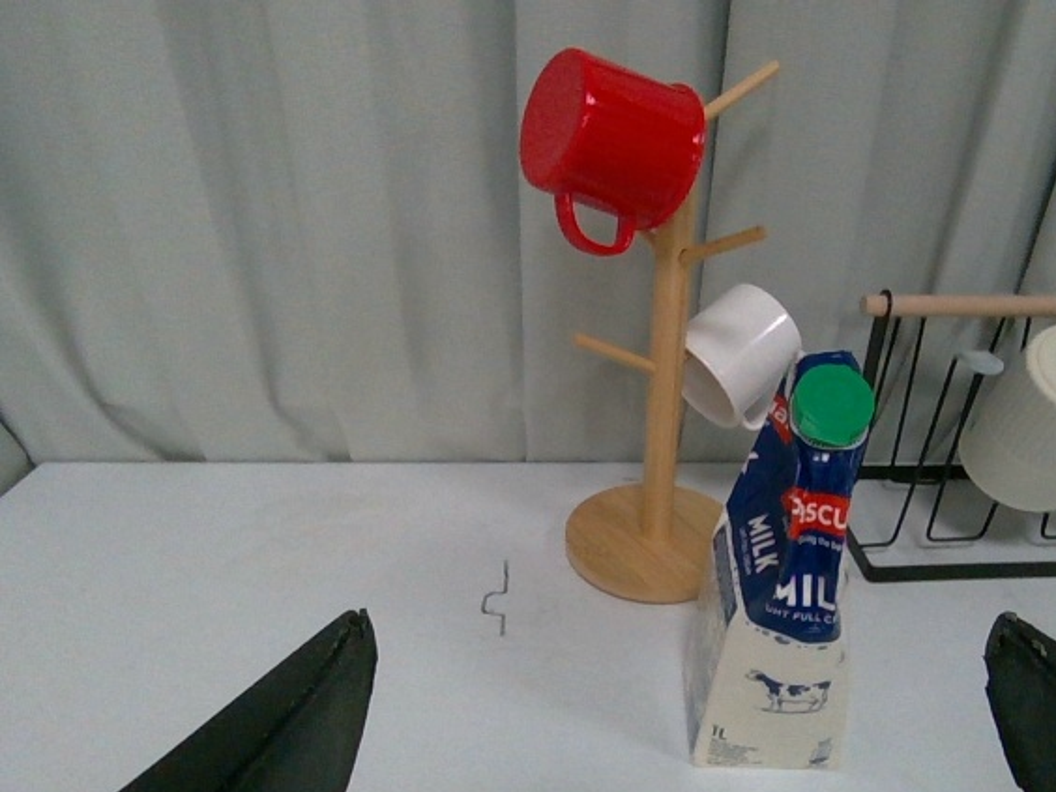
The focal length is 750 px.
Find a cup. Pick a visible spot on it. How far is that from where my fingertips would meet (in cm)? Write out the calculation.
Where the fingertips would meet: pixel (664, 618), depth ≈ 10.2 cm
Cup: pixel (613, 139), depth ≈ 33.9 cm
Ahead = object depth - fingertip depth = 33.9 - 10.2 = 23.7 cm
Right of the fingertips ≈ -0.2 cm
Down from the fingertips ≈ -16.8 cm
Straight-line distance = sqrt(ahead^2 + right^2 + down^2) = sqrt(23.7^2 + (-0.2)^2 + (-16.8)^2) = 29.1 cm
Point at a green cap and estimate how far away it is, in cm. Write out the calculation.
Position in the image: (834, 397)
Edge pixels: (792, 405), (873, 405)
Apparent span = 873 - 792 = 81 px
Physical span ≈ 2.9 cm
Distance from the camera = focal length * physical span / apparent span = 750 * 2.9 / 81 = 26.9 cm
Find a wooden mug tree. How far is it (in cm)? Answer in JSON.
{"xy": [639, 538], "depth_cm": 51.7}
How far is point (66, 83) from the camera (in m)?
0.429
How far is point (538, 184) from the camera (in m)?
0.360
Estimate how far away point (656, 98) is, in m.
0.348
